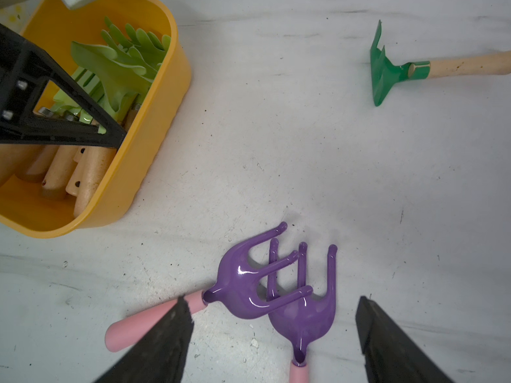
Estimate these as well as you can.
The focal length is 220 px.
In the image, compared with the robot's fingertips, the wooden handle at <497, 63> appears higher.
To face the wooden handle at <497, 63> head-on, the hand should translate 23.4 centimeters right and 9.4 centimeters up.
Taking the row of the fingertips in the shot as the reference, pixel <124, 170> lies above it.
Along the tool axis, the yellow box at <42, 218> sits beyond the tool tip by 11.2 centimeters.
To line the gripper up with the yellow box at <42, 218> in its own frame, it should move 22.7 centimeters left and 3.1 centimeters down.
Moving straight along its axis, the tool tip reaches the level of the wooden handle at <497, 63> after 20.2 centimeters.
